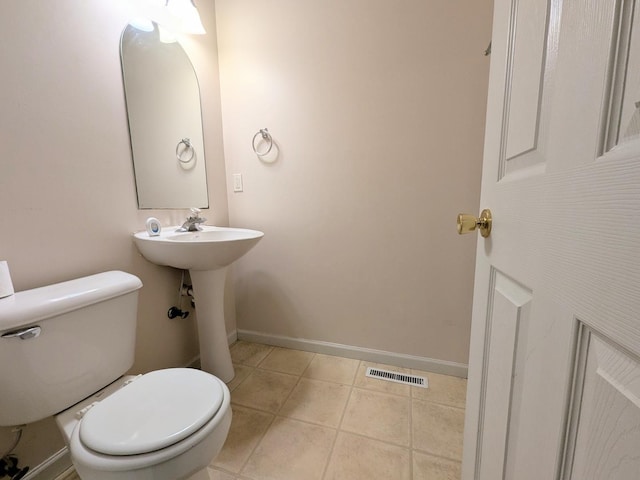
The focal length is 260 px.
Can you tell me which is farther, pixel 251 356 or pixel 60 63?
pixel 251 356

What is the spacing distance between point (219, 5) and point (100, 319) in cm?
181

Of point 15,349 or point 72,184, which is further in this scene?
point 72,184

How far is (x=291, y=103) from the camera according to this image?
1519 mm

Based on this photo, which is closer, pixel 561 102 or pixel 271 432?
pixel 561 102

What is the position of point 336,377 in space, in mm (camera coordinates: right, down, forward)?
(95, 793, 1486)

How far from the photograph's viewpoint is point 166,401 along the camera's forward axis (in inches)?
28.5

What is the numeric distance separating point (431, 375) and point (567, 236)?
1.44 m

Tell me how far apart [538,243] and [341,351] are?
4.82 ft

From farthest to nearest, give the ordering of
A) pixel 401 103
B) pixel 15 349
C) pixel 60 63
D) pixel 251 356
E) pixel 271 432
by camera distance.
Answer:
pixel 251 356
pixel 401 103
pixel 271 432
pixel 60 63
pixel 15 349

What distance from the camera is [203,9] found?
1.48 meters

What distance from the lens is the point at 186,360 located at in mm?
1483

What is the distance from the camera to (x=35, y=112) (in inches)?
33.1

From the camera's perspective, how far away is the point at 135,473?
576 millimetres

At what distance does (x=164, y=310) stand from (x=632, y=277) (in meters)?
1.58

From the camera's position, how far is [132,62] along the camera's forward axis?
1.14 meters

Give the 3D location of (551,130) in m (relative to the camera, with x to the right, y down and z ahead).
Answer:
(0.34, -0.16, 0.37)

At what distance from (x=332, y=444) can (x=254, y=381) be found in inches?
22.7

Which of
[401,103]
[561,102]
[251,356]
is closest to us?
[561,102]

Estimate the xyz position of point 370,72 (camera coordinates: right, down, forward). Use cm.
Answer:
(27, -89, 138)

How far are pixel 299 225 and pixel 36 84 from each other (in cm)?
119

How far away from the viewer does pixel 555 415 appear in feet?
1.14

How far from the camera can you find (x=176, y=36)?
4.43 feet
